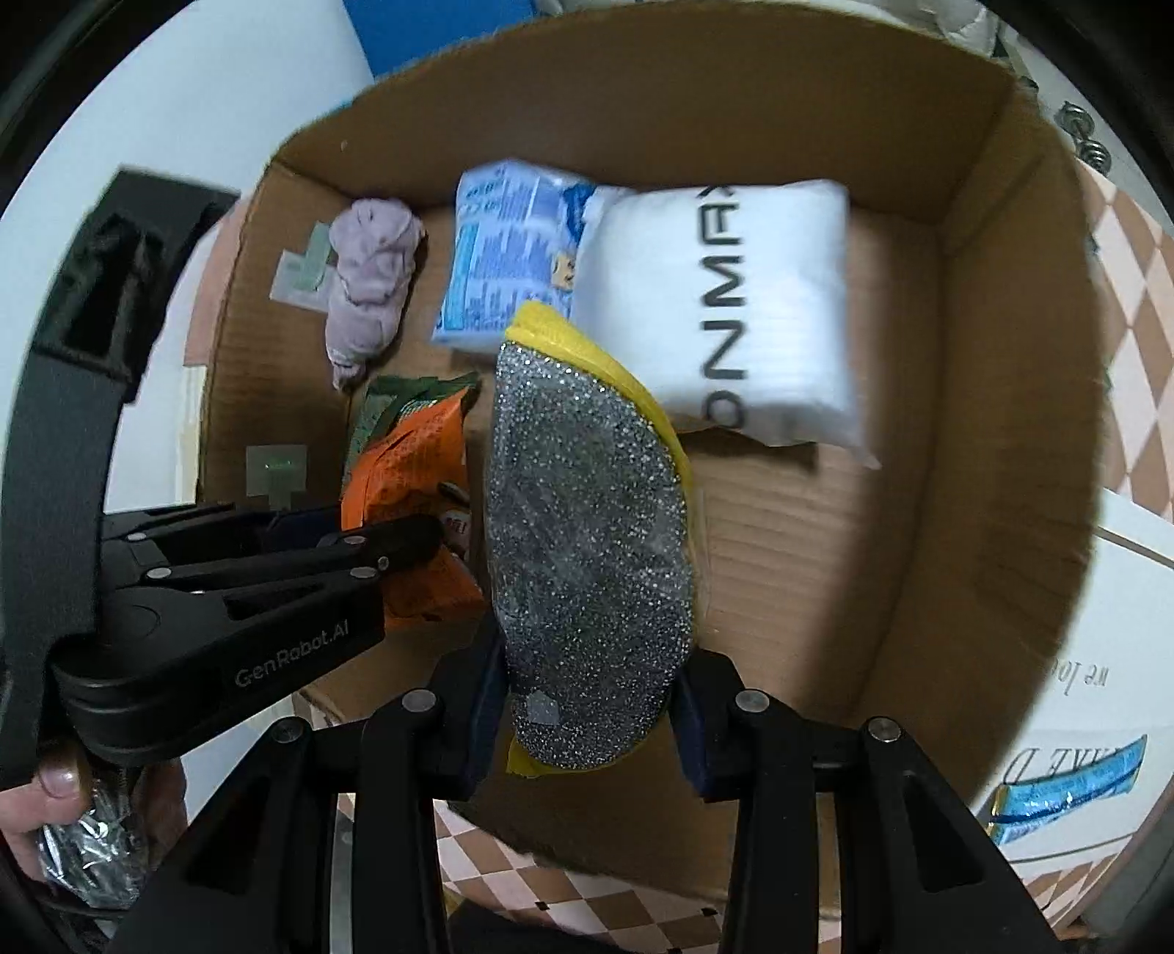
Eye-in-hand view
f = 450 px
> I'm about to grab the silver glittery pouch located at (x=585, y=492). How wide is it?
Around 0.040 meters
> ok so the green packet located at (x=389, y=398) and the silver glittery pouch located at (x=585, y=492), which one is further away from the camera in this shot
The green packet
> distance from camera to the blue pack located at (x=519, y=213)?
Around 0.160 meters
